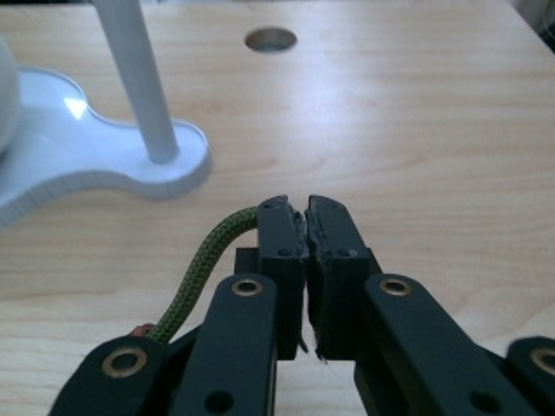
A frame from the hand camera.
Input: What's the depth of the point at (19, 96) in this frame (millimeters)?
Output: Its depth is about 227 mm.
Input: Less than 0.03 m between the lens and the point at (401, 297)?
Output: nope
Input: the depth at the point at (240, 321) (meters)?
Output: Roughly 0.062 m.
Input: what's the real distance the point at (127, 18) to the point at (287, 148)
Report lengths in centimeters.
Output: It's about 12.8 cm.
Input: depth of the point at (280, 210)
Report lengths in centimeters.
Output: Maybe 9.9 cm.
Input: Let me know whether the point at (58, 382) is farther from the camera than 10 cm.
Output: yep
